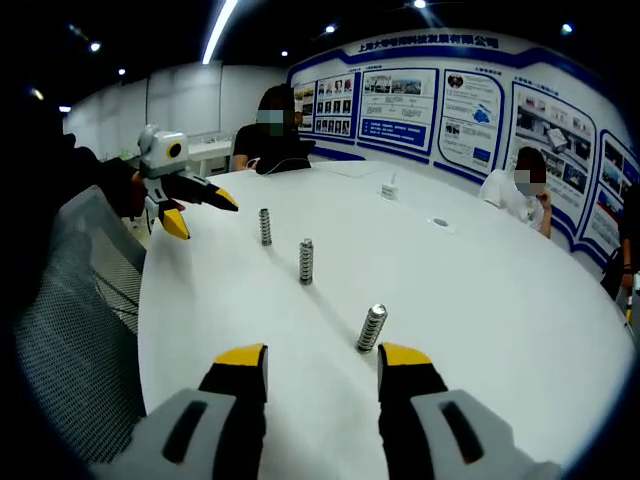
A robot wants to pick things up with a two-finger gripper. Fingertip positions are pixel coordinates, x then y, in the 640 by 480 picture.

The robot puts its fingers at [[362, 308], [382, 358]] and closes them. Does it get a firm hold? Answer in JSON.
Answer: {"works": true}

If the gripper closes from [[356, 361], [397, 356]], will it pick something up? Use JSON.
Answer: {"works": false, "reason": "misses"}

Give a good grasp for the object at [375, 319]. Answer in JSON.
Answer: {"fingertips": [[364, 313], [376, 352]]}

